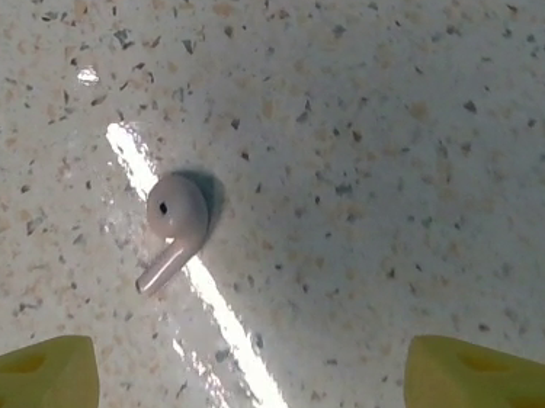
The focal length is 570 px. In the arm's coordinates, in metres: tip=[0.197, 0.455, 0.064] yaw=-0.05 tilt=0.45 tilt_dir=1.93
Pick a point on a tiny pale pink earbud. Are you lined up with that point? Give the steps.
Tiny pale pink earbud: at (175, 222)
Going straight down, the gripper lands at: (287, 280)
Error right in the picture ≈ -0.027 m
Error up in the picture ≈ 0.015 m
Picture right, in the arm's axes = (cos(yaw), sin(yaw)) = (cos(-0.05), sin(-0.05)) = (0.999, -0.050)
Picture up, in the arm's axes = (-sin(yaw), cos(yaw)) = (0.050, 0.999)
Move = error right · picture right + error up · picture up = -0.027 · (0.999, -0.050) + 0.015 · (0.050, 0.999) = (-0.026, 0.016) m
Goal = tip + move = (0.197, 0.455) + (-0.026, 0.016) = (0.171, 0.471) m
Length of the move = √((-0.026)² + 0.016²) = 0.031 m
Lined up (within 0.02 m)? 0.031 ≥ 0.02, so no
